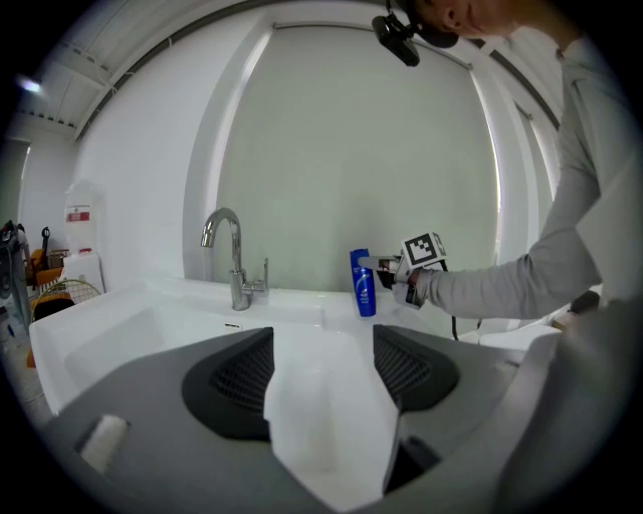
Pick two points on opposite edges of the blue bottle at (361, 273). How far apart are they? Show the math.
True size ≈ 17.6 cm
Edge pixels: (359, 249), (367, 317)
Size in the image = sqrt((367 - 359)^2 + (317 - 249)^2) = 68 px
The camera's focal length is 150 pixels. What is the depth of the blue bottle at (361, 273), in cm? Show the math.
Distance from the camera = focal length * true size / size in the image = 150 * 17.6 / 68 = 38.8 cm
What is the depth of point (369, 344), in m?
0.300
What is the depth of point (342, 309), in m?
0.420
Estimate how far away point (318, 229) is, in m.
0.549
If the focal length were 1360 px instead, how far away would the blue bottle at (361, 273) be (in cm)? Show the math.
Distance from the camera = focal length * true size / size in the image = 1360 * 17.6 / 68 = 352.0 cm
